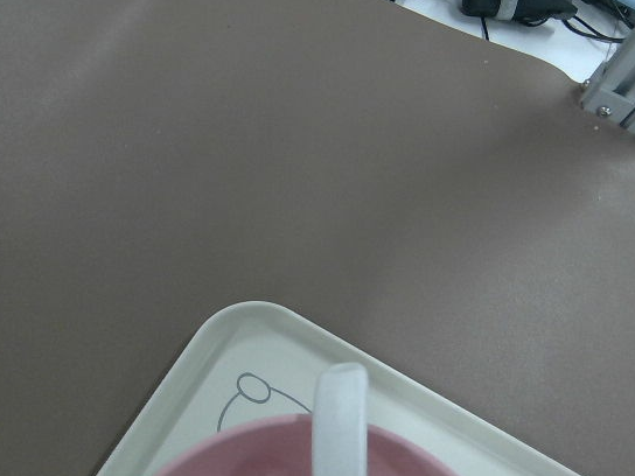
- What's the camera depth reading for pixel x=337, y=459?
A: 154 mm
B: 97 mm
- A
- What is the depth value of pixel x=406, y=95?
A: 215 mm
B: 396 mm
- B
- How distant is pixel x=104, y=215 from pixel x=406, y=95?
A: 225 mm
B: 123 mm
C: 67 mm
- A
- Depth reading at pixel x=395, y=292?
A: 650 mm
B: 317 mm
C: 1337 mm
D: 154 mm
- B
- Find the real distance, not the image one, between pixel x=395, y=292 and pixel x=337, y=459.
A: 911 mm
B: 170 mm
C: 521 mm
D: 298 mm
- B
- How far is pixel x=426, y=211 from pixel x=619, y=88?
A: 53 mm
B: 96 mm
C: 174 mm
- C
- checking depth order, pixel x=619, y=88 or pixel x=228, y=186 nearer the camera?
A: pixel x=228, y=186
B: pixel x=619, y=88
- A
- Tell me how far into the scene pixel x=104, y=215 sits, measured from the camera.
A: 41 mm
B: 81 mm
C: 160 mm
D: 314 mm
- D
